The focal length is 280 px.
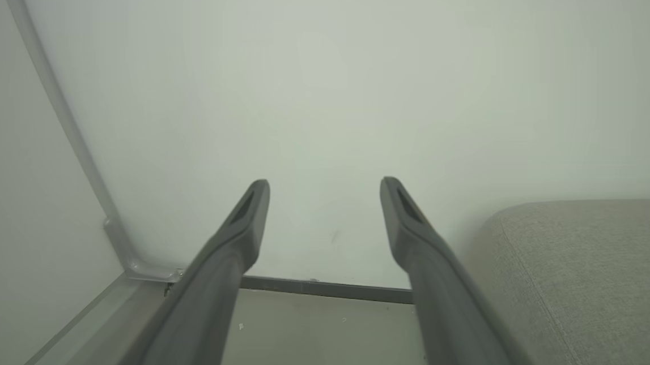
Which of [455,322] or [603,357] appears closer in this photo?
[455,322]

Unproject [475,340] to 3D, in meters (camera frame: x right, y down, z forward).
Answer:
(0.029, 0.031, 0.056)

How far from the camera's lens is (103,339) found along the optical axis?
658 mm

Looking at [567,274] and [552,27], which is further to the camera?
[552,27]

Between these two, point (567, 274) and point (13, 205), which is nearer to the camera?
point (567, 274)

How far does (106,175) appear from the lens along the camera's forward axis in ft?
2.20

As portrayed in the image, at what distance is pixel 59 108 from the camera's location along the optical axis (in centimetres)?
58.0

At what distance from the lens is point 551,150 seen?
452mm

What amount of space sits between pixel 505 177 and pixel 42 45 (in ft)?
3.11

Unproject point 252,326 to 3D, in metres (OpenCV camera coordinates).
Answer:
(-0.174, 0.346, 0.668)

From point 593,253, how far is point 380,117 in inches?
12.75

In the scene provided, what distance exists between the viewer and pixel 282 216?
0.63 meters

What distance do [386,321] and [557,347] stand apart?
42.6 centimetres

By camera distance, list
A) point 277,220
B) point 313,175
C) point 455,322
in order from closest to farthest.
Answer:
point 455,322 < point 313,175 < point 277,220

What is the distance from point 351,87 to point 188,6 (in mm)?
306

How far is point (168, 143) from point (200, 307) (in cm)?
62.6

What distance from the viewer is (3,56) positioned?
18.73 inches

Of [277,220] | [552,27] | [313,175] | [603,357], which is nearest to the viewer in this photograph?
[603,357]

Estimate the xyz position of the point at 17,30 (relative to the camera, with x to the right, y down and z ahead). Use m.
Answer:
(-0.623, -0.309, 0.495)

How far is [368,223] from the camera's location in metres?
0.60

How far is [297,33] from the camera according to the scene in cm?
43.9

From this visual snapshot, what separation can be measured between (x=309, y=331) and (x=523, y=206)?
499mm

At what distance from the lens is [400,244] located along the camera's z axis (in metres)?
0.09
